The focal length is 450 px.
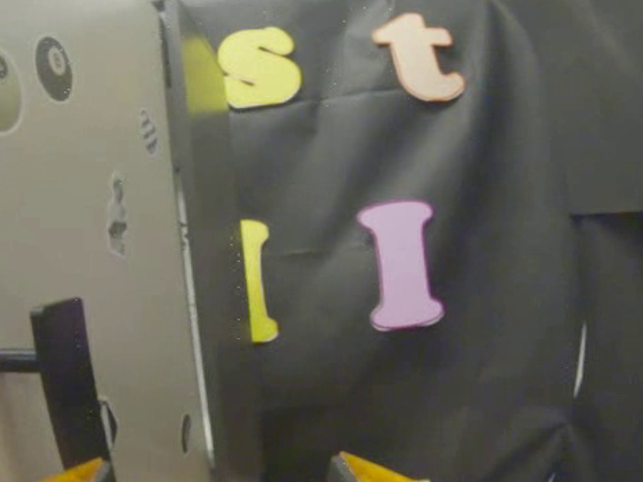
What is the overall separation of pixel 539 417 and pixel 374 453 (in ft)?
1.35

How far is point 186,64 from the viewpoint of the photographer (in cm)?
43.0

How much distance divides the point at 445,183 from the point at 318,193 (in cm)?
27.5

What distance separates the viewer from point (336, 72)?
37.43 inches

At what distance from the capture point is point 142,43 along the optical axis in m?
0.35

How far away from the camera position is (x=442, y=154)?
0.93 m

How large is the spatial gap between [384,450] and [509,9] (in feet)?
4.26

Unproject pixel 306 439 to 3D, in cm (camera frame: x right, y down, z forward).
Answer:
(-1.2, 49.5, 89.4)

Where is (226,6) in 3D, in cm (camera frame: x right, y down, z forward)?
(-19.0, -68.9, 96.3)

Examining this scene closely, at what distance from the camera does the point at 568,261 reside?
904mm

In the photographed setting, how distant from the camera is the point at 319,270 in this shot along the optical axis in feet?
3.01

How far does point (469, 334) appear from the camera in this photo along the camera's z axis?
0.90 meters

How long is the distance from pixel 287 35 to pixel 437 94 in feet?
1.23

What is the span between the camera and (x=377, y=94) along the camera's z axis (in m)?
0.94
